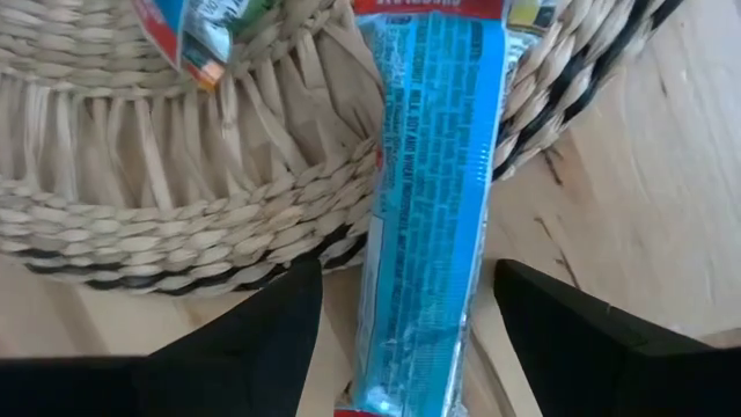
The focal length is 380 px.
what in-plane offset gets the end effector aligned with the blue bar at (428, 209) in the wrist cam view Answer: right: 0.001 m, then up: 0.026 m
